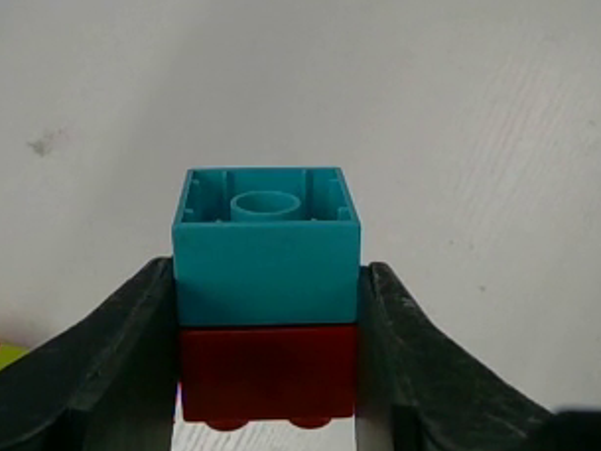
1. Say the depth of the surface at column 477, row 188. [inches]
14.3 in
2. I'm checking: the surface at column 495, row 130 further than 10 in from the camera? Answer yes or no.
Yes
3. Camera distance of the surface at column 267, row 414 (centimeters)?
13.8 cm
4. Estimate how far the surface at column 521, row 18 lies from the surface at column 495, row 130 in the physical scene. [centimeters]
6.0 cm
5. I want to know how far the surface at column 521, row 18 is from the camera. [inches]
14.9 in
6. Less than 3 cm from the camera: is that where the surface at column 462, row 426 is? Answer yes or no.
No
